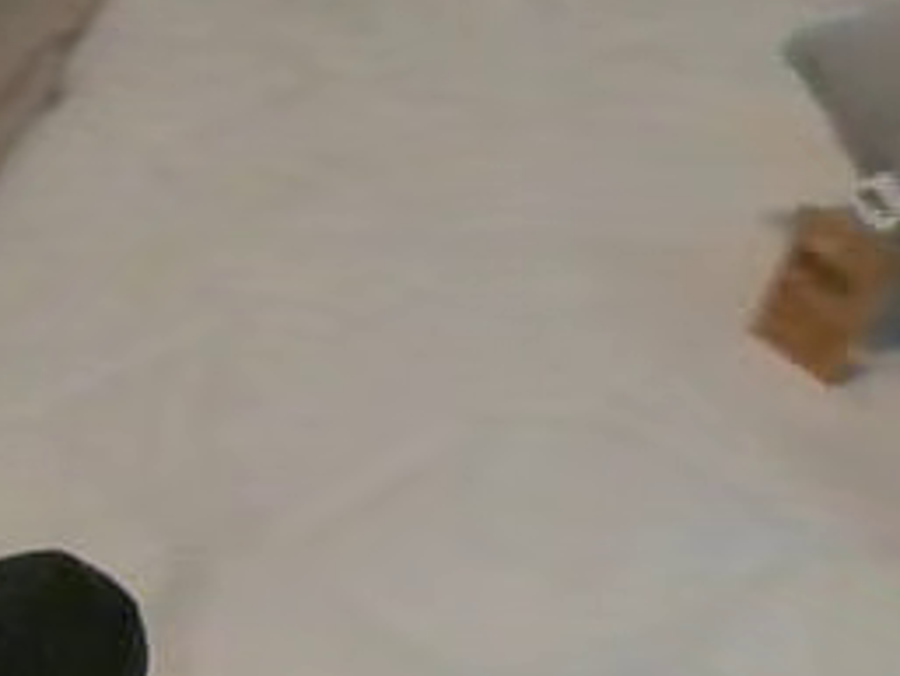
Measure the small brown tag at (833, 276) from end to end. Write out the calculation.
True size ≈ 5.3 cm
Endpoints: (794, 364), (857, 223)
Size in pixels = √((857 − 794)² + (364 − 223)²) = 154 px
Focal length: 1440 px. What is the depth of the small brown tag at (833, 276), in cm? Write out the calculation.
Depth = focal length × true size / size in pixels = 1440 × 5.3 / 154 = 49.6 cm
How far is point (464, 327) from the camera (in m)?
0.54
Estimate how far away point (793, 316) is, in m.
0.50
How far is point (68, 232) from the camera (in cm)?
64.3
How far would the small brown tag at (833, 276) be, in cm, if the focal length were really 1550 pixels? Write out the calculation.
Depth = focal length × true size / size in pixels = 1550 × 5.3 / 154 = 53.3 cm
